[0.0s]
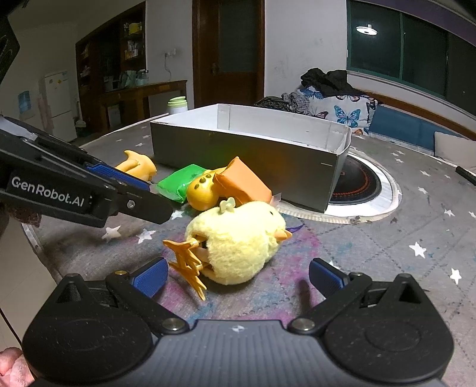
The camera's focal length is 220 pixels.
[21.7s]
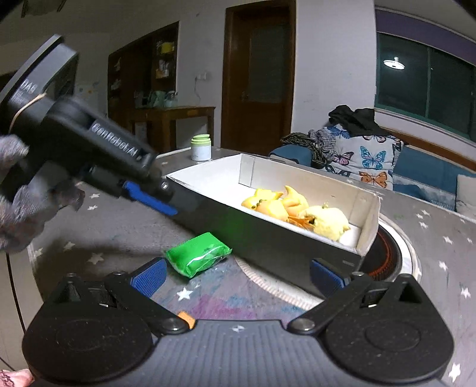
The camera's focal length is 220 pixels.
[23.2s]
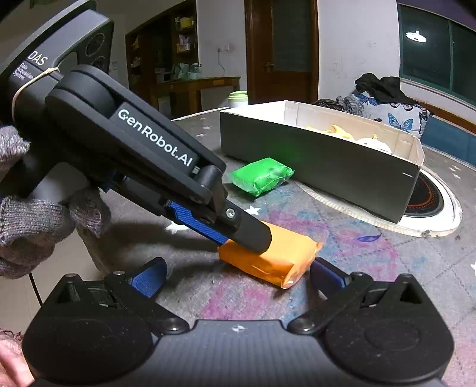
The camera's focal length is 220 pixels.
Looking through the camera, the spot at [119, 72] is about 332.1 cm away.
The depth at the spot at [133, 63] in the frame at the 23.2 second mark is 339.9 cm.
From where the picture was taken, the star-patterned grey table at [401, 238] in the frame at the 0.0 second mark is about 19.3 cm away.
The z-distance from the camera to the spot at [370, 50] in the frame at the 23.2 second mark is 132.3 cm.
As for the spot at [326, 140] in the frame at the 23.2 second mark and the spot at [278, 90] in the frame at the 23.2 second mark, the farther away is the spot at [278, 90] in the frame at the 23.2 second mark.
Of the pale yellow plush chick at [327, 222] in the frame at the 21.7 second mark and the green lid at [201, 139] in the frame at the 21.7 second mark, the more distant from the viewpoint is the green lid.
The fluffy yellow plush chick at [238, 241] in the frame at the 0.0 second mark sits 13.4 cm from the camera.
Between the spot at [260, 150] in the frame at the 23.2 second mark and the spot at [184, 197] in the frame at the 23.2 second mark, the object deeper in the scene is the spot at [260, 150] in the frame at the 23.2 second mark.
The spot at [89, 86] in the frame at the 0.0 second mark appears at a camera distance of 298.5 cm.
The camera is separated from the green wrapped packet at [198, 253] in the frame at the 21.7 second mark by 24.0 cm.
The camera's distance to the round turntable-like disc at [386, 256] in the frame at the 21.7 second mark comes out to 27.7 cm.
